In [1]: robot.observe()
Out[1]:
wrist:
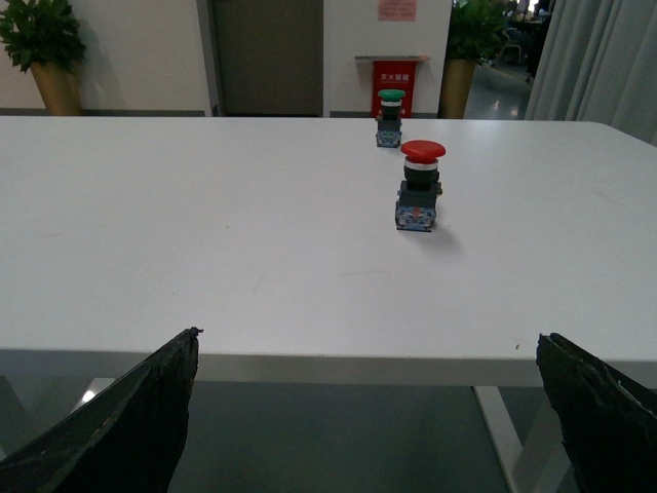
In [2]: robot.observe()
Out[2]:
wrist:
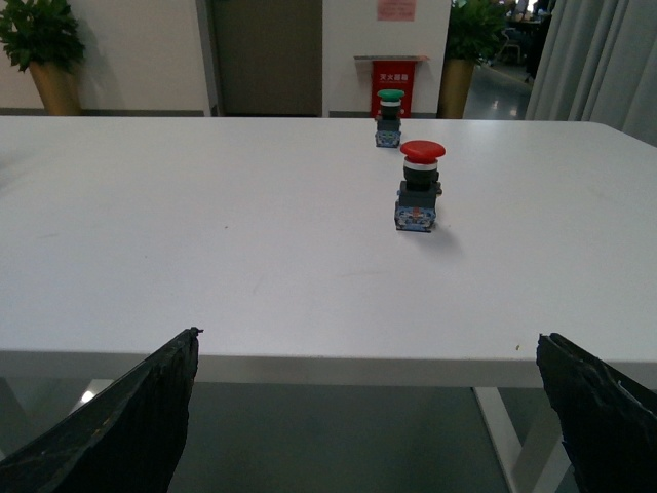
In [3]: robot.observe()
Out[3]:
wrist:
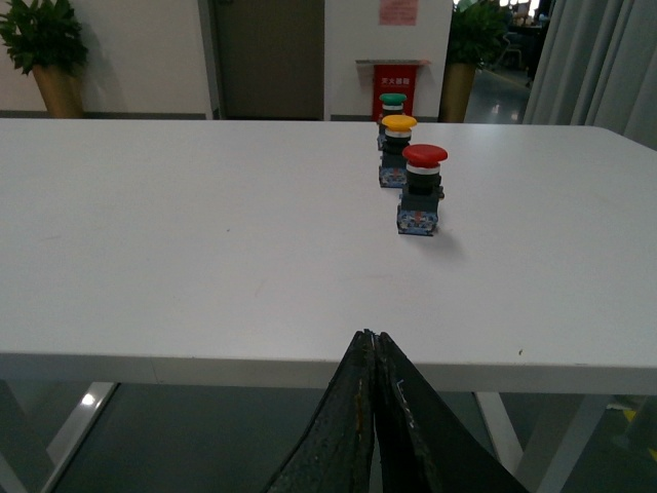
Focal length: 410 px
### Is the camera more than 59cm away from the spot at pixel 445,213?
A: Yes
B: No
B

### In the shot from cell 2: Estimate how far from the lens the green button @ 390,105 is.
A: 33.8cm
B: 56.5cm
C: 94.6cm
B

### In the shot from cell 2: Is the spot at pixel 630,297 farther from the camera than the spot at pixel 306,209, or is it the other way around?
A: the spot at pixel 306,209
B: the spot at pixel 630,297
A

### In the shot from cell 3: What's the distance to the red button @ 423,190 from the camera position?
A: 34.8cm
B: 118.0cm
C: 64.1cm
A

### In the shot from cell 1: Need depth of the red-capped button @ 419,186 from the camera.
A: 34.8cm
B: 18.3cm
A

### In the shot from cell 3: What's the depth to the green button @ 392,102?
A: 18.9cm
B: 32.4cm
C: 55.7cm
C

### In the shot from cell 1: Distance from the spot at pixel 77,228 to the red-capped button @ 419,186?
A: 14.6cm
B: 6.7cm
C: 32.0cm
C

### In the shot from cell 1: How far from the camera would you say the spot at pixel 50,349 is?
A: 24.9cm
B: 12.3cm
A

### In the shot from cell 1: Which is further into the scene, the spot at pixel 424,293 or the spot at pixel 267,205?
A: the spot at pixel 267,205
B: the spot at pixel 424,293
A

